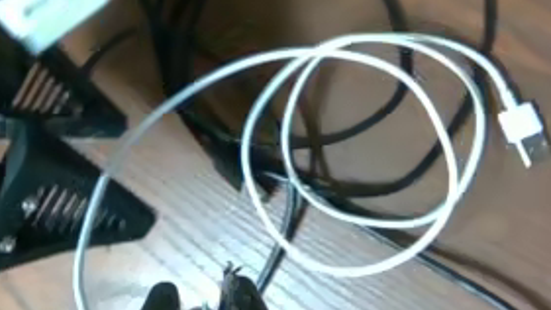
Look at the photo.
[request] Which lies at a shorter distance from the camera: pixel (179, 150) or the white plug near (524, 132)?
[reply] the white plug near (524, 132)
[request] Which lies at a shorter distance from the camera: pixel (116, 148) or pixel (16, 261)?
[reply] pixel (16, 261)
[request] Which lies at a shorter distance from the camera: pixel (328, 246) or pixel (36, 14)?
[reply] pixel (36, 14)
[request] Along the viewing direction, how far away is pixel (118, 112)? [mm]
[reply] approx. 314 mm
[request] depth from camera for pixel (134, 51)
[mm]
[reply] approx. 357 mm
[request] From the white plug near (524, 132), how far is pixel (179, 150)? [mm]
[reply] approx. 169 mm
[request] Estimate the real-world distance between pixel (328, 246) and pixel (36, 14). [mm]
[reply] approx. 180 mm
